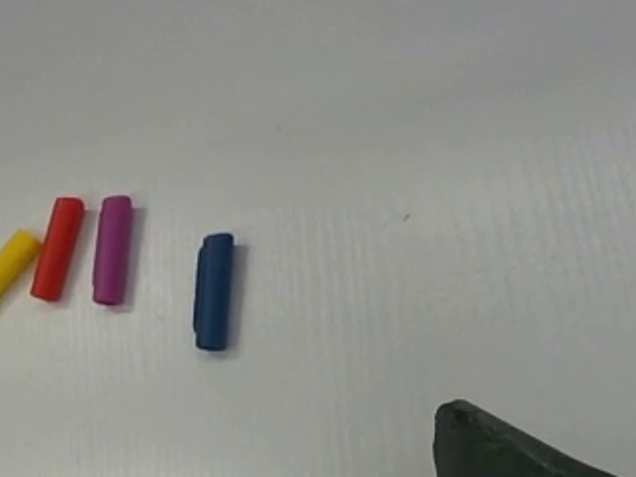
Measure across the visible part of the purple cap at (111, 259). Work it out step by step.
Actual size ~ 4.3 cm
Opposite edges: (107, 305), (117, 195)
Size in the image = sqrt((117 - 107)**2 + (305 - 195)**2) = 110 px
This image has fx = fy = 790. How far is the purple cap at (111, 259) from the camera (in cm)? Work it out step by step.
Distance = focal length * actual size / size in the image = 790 * 4.3 / 110 = 30.9 cm
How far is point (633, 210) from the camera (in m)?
0.240
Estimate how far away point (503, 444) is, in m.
0.118
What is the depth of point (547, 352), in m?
0.241
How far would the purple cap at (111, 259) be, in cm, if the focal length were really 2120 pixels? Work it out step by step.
Distance = focal length * actual size / size in the image = 2120 * 4.3 / 110 = 82.9 cm
